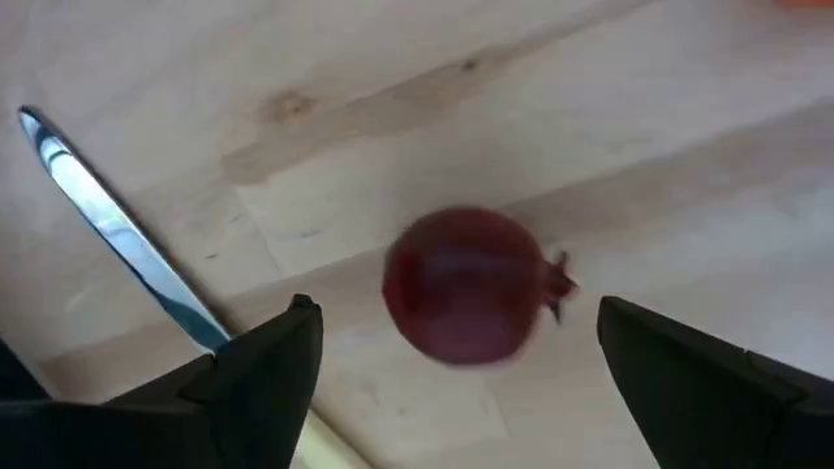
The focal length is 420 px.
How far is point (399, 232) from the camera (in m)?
0.15
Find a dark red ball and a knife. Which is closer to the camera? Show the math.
Dark red ball: pixel (464, 302), depth ≈ 11.6 cm
Knife: pixel (117, 235), depth ≈ 16.0 cm
Compare the depths: 11.6 < 16.0
Closer to the camera: dark red ball
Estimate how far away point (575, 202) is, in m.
0.14
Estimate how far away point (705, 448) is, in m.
0.07
